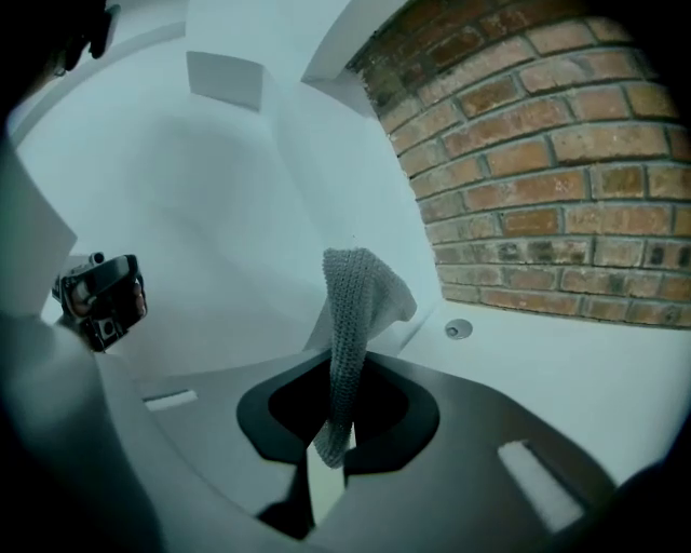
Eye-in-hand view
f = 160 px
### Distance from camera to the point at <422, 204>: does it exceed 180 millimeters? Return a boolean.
true

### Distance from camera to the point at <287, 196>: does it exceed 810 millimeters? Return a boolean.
false

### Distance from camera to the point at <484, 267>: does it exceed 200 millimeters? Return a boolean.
true

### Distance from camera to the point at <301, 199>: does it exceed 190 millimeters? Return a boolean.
true

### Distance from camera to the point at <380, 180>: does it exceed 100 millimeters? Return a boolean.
true

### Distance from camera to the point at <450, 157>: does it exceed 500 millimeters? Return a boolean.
false

